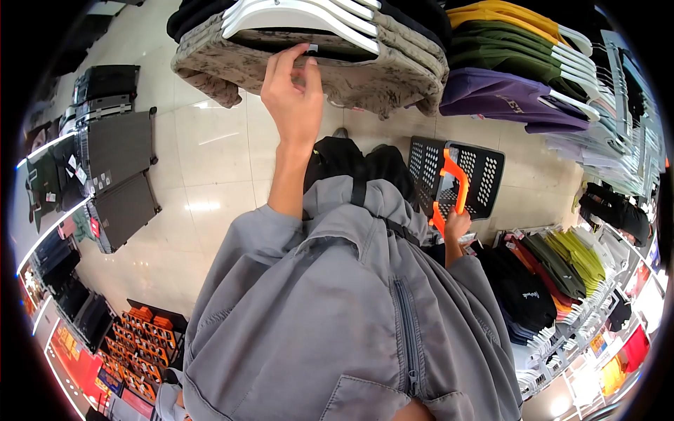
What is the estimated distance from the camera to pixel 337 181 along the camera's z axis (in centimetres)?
36.8

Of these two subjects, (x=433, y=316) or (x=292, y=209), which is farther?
(x=292, y=209)

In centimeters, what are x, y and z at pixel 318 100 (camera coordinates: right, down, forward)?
(-2.9, -13.5, 21.4)

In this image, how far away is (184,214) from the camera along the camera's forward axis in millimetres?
1377

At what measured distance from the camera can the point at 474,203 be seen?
3.571 ft

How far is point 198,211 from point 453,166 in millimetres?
1637

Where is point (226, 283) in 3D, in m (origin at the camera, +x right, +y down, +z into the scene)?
(-0.150, 0.080, 0.239)

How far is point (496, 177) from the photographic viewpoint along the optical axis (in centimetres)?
92.7

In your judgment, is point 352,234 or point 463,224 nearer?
point 352,234

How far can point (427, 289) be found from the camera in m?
0.252

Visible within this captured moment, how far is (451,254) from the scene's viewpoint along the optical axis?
50.3 cm

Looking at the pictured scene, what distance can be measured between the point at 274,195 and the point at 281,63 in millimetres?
171

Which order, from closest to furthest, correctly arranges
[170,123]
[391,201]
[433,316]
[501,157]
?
[433,316], [391,201], [501,157], [170,123]

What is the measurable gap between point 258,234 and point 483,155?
1206 millimetres

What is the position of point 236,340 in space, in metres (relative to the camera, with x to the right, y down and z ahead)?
(-0.104, 0.116, 0.167)

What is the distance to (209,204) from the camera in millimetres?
1357

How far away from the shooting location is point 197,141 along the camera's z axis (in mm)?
1114

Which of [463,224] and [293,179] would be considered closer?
[293,179]

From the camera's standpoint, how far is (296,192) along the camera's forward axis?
284 millimetres

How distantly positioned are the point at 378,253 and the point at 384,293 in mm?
66

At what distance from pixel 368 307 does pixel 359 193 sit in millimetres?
205

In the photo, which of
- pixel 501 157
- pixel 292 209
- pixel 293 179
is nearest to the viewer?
pixel 293 179

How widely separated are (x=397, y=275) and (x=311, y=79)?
0.275 m
